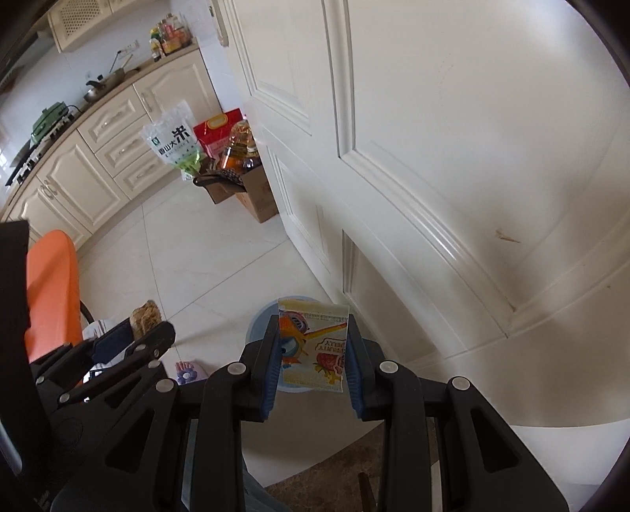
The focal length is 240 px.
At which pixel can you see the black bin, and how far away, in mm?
I don't see a black bin.
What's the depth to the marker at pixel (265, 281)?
I can't spot any marker.
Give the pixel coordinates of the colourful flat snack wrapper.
(313, 347)
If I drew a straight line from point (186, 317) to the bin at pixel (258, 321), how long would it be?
503 mm
